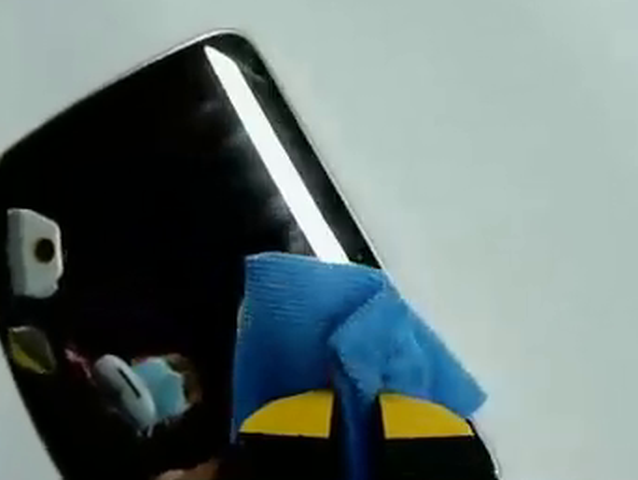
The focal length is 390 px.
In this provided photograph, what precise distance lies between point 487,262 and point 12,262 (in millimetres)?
199

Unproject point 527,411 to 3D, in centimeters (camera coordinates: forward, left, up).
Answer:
(13.4, -8.3, -7.1)

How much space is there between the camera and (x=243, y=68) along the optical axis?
0.501 feet

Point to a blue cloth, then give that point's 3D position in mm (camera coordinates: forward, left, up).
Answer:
[321,329], at (117, -1, -27)

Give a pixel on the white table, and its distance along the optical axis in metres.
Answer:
(517,99), 0.162 metres

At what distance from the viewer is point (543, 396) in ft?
0.44

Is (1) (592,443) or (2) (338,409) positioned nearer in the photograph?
(2) (338,409)

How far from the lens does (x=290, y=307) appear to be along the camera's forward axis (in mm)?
122

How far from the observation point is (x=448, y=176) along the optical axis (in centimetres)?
15.2

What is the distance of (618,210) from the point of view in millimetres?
154

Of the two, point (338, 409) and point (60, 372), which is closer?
point (338, 409)

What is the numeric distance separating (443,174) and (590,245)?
79 mm

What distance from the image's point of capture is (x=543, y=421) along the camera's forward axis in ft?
0.44

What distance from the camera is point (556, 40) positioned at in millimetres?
174

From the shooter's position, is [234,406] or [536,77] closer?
[234,406]

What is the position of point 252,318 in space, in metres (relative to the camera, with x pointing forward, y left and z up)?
(0.126, 0.022, -0.026)

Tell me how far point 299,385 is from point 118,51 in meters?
0.17

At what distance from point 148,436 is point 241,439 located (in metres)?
0.07

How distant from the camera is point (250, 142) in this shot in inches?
5.74
